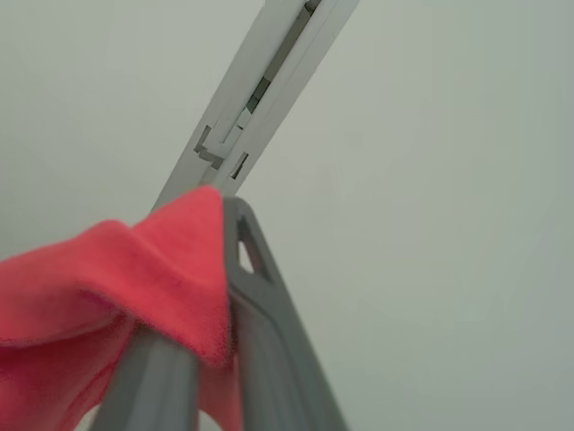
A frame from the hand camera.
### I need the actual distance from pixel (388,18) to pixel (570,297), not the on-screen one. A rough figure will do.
~340 mm

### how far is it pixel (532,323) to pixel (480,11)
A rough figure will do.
That's roughly 326 mm.

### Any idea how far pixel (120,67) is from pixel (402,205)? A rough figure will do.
About 357 mm.

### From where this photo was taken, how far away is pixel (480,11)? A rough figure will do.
Depth: 479 mm.

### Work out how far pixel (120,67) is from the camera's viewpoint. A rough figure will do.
Looks like 538 mm.

